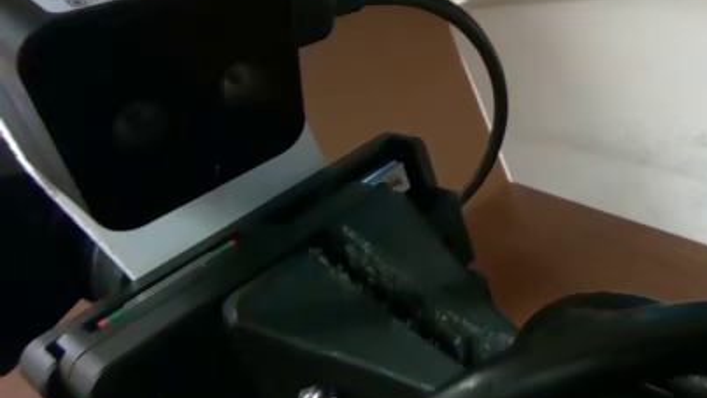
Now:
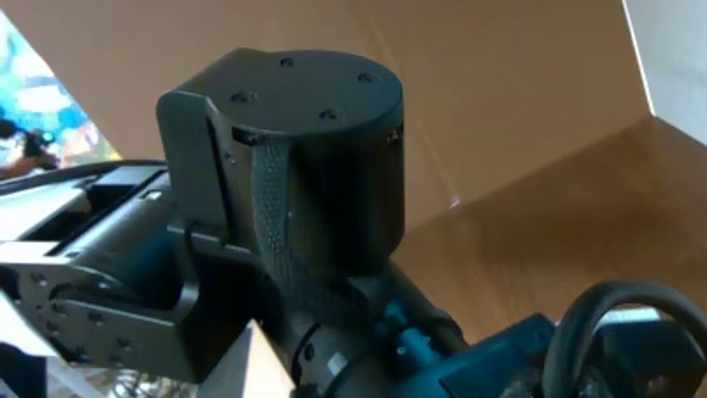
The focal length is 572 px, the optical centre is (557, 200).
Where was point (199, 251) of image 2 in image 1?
moved
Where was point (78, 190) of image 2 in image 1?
moved
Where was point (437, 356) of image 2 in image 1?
moved
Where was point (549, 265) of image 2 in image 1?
hidden
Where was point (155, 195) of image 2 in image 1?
moved
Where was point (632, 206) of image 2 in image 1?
[513, 264]
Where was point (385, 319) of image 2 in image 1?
moved
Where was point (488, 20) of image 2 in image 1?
[341, 104]
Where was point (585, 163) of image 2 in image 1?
hidden
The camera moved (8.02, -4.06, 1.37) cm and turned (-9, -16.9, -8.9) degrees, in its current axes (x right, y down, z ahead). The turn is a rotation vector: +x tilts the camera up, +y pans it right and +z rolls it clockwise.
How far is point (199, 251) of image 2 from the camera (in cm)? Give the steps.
Same point in image 1: it moved, so can't triangulate
Depth by eye ≈ 19.2 cm
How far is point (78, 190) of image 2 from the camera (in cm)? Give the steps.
Same point in image 1: it moved, so can't triangulate
Depth by eye ≈ 21.9 cm
